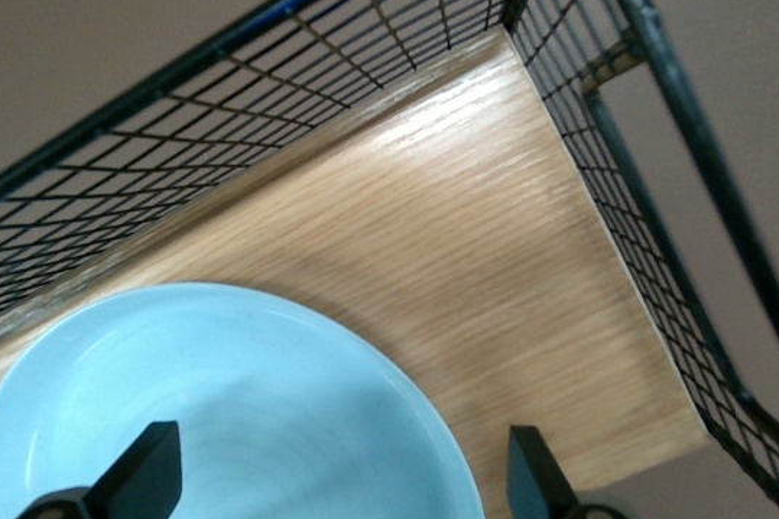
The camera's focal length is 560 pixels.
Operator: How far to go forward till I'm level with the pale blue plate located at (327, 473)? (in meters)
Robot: 0.027
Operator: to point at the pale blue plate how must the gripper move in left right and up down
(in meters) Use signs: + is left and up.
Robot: 0.010, -0.026
